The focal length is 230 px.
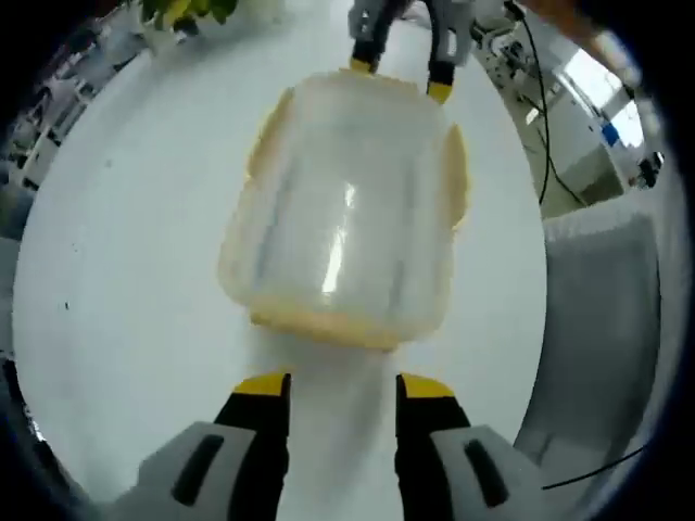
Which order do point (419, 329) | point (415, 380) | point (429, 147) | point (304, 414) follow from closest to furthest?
point (415, 380), point (304, 414), point (419, 329), point (429, 147)

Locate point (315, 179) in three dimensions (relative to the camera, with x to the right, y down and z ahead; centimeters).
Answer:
(-2.4, -7.7, 18.4)

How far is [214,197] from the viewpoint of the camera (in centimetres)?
17.2

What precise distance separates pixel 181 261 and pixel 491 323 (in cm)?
27.9

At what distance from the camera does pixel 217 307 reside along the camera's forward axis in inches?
6.10

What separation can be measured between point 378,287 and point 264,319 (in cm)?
8.8

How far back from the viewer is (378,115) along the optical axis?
208 mm

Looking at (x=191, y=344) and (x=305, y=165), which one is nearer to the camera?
(x=191, y=344)

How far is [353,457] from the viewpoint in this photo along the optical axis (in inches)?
5.55

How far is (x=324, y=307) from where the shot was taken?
0.164 m

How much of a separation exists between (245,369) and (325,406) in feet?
0.213

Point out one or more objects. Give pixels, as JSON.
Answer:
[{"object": "clear container", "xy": [348, 212]}, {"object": "round white table", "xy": [119, 283]}, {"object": "grey cloth-like sheet", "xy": [603, 315]}, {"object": "green plant", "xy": [185, 11]}]

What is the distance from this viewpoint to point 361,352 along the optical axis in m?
0.161

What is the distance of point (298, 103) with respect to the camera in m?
0.202

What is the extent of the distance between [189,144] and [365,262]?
227 millimetres

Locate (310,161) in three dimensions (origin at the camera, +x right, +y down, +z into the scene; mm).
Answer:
(-30, -97, 187)

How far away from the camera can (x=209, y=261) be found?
16.1 cm

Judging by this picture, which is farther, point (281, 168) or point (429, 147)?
point (429, 147)
